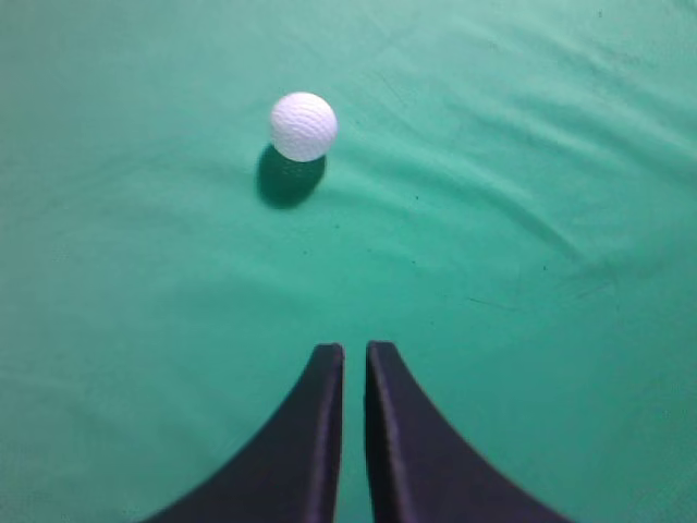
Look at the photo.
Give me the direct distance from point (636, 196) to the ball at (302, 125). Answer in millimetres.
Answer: about 219mm
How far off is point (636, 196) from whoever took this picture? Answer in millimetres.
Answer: about 348mm
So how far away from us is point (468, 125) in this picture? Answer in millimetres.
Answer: about 355mm
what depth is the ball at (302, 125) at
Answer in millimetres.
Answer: about 304mm
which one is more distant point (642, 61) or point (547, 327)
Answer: point (642, 61)
